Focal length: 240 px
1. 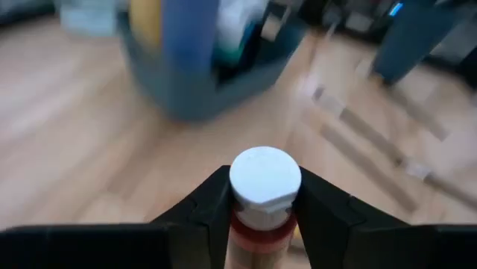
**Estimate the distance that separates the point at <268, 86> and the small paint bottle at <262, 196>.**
Roughly 10.8 inches.

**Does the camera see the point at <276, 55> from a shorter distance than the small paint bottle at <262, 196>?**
No.

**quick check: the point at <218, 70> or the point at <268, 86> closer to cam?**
The point at <218, 70>.

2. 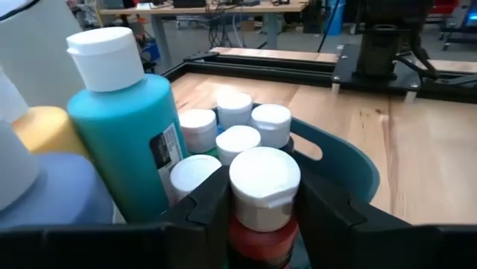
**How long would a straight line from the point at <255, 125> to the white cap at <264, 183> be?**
Roughly 3.2 inches.

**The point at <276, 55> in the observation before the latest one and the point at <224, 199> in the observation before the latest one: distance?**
Roughly 11.8 inches.

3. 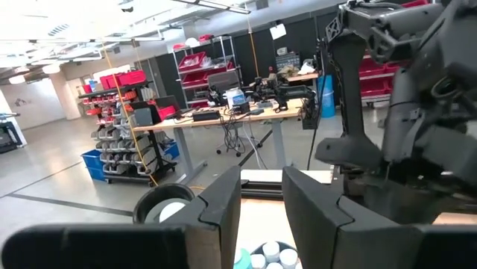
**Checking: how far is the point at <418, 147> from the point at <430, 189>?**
Roughly 1.8 inches.

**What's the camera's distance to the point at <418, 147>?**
Roughly 9.4 inches.

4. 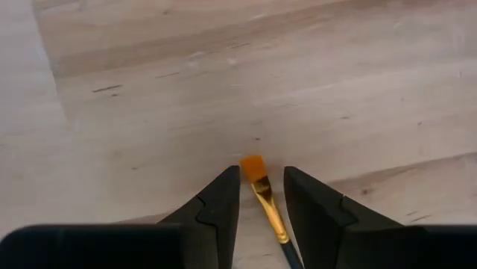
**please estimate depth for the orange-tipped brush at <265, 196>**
Roughly 4.4 inches.

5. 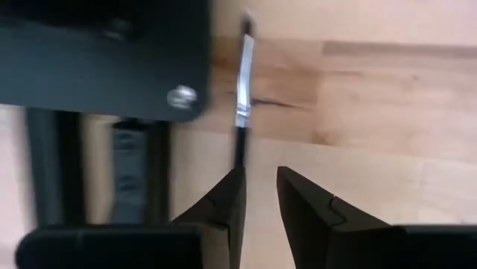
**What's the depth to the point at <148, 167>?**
Roughly 4.5 inches.

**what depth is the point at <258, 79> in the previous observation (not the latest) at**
Roughly 4.1 inches.

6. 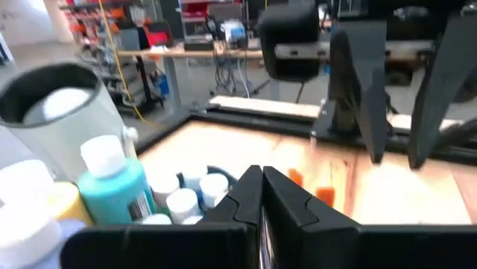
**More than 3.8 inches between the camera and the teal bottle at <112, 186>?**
Yes.

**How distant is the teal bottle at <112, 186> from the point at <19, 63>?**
Roughly 231.0 inches.

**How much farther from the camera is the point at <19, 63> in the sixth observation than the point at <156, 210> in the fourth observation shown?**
166.5 inches.

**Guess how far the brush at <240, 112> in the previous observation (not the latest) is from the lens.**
Roughly 4.9 inches.

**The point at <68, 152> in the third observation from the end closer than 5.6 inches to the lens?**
Yes.

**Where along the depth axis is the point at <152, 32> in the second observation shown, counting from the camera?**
Roughly 127.5 inches.

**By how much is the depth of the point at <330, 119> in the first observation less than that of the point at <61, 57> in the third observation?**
196.1 inches.

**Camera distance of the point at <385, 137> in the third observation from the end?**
Roughly 4.7 inches.

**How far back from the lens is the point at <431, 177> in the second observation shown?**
Roughly 9.3 inches.

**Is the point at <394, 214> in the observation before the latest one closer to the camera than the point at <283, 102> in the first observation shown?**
Yes.

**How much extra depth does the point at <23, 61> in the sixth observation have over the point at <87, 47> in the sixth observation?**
Roughly 59.6 inches.

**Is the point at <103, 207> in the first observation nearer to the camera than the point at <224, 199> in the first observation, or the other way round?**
The point at <224, 199> in the first observation.

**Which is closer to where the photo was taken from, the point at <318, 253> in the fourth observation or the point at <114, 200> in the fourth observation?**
The point at <318, 253> in the fourth observation.

